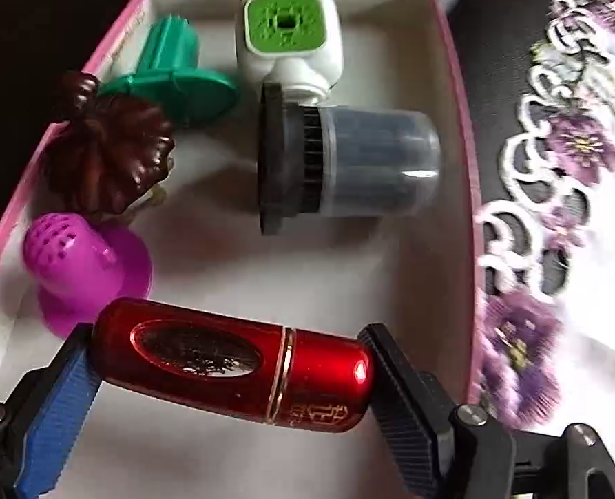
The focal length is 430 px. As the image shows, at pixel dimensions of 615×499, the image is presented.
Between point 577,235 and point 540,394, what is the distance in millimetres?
81

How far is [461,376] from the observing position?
130 mm

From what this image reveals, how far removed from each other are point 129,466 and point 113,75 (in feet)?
0.685

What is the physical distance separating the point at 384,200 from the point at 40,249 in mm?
127

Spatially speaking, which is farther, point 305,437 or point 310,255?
point 310,255

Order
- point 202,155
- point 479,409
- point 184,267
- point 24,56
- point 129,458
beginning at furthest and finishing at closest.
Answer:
point 24,56
point 202,155
point 184,267
point 129,458
point 479,409

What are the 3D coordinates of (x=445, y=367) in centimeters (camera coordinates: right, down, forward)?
(5.1, 4.2, 14.4)

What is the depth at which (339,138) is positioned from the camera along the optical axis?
14.2 centimetres

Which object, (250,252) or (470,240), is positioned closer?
(470,240)

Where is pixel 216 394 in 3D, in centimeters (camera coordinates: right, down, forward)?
(-2.0, 3.5, 9.5)

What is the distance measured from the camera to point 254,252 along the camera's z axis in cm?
17.6

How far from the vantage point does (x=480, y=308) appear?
13.3 cm

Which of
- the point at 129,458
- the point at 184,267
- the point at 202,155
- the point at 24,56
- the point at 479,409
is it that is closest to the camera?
the point at 479,409

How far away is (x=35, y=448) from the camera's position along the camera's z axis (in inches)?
2.47

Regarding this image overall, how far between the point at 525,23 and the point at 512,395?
25.5 centimetres

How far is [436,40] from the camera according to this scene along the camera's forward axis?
0.203 meters

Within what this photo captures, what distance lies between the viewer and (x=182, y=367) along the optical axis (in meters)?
0.095

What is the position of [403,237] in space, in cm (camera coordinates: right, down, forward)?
(4.1, -0.5, 17.7)

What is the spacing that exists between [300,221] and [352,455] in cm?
9.8

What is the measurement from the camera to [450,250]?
0.161 metres

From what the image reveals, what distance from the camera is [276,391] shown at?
0.313ft

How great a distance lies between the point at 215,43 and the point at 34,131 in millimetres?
130

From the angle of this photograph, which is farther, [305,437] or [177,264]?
[177,264]
